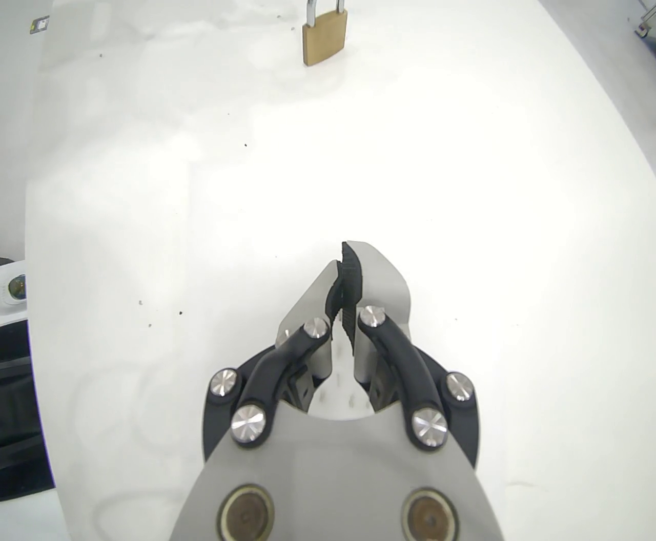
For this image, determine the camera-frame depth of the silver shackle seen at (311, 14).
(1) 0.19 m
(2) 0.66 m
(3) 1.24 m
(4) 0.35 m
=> 1
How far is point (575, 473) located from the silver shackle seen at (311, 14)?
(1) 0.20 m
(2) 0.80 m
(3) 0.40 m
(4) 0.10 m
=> 3
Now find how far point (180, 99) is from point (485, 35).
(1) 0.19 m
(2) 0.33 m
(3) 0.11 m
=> 2
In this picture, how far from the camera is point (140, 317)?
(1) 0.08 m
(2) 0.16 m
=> 2
